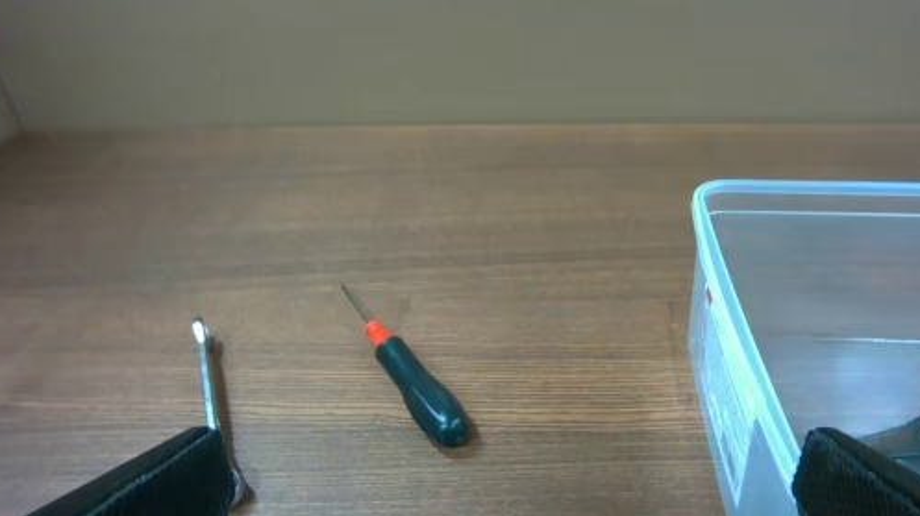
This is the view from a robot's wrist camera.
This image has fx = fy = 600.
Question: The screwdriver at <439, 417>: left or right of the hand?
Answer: Looks like left.

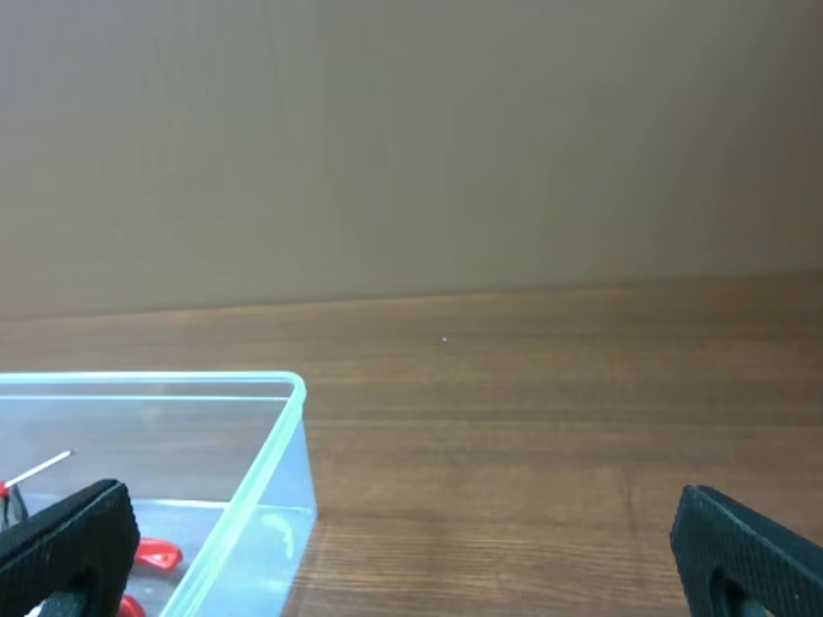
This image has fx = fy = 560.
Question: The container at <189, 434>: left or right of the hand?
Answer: Looks like left.

